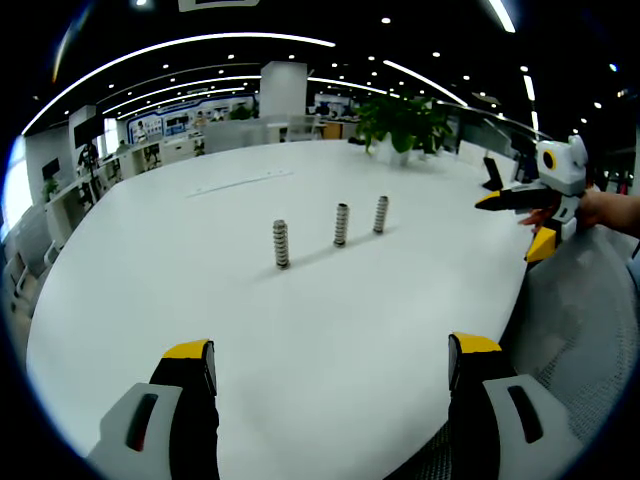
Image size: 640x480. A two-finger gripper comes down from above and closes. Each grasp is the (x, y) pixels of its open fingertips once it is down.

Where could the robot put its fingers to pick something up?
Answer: [[272, 234], [290, 260]]

